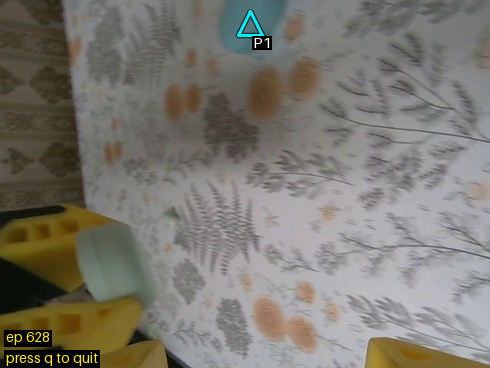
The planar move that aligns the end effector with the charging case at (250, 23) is 8 millimetres left and 91 millimetres up.
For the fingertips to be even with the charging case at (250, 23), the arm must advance 221 millimetres.
